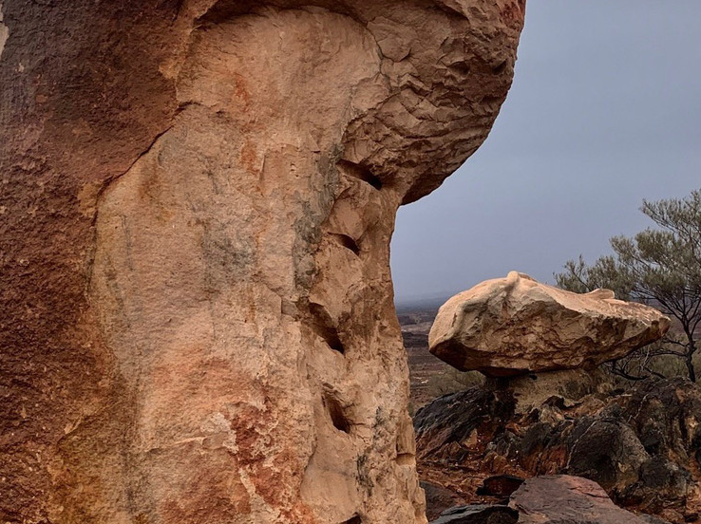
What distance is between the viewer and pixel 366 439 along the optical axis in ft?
8.40

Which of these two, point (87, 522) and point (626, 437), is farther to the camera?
point (626, 437)

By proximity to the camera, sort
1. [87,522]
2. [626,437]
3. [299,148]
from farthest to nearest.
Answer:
[626,437]
[299,148]
[87,522]

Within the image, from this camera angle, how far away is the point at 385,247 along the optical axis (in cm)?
294

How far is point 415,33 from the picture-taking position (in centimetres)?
260

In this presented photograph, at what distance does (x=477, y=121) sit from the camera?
3.00 meters

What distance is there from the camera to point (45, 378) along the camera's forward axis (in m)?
2.06

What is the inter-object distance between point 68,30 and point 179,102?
15.3 inches

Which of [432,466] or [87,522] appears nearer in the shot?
[87,522]

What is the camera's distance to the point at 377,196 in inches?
111

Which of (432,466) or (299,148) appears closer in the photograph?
(299,148)

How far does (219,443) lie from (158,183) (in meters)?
0.76

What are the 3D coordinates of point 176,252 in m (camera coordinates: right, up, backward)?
(-0.50, 0.03, -2.18)

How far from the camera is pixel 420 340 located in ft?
122

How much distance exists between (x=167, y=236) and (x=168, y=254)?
53 millimetres

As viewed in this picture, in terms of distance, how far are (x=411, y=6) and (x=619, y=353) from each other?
755 centimetres

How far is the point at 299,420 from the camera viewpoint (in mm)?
2194

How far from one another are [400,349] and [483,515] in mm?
3116

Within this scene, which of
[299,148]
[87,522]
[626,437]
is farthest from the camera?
[626,437]

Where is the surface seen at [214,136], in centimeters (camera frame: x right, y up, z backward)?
(-41, 38, -229)

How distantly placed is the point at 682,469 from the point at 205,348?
22.1ft

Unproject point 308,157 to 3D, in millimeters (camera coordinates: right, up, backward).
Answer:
(-136, 336, -2451)

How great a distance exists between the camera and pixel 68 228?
6.92ft
